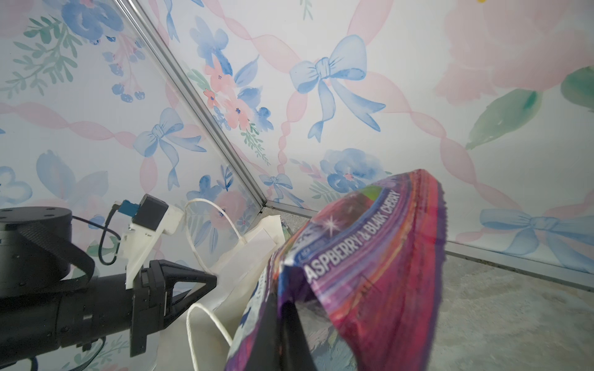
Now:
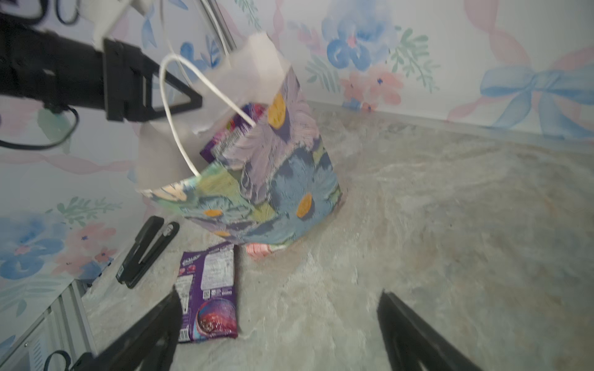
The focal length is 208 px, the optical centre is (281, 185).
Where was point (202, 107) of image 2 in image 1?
[217, 285]
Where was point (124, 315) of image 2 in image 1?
out of view
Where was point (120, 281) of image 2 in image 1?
out of view
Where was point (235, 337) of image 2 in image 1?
out of view
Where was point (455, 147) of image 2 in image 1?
[472, 279]
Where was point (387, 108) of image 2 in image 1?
hidden
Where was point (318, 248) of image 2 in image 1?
out of view
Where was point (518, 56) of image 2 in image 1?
[508, 203]
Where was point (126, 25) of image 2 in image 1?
[156, 178]
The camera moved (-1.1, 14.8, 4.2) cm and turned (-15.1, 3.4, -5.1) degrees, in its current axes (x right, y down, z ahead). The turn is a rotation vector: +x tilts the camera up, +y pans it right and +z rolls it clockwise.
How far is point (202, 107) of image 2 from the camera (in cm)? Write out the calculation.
In image 1: (217, 285)
Lens distortion: small, but non-square pixels can throw off triangulation
Estimated depth ≈ 28.7 cm
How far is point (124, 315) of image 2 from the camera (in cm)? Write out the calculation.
In image 1: out of view, so can't triangulate
Estimated depth ≈ 43.3 cm
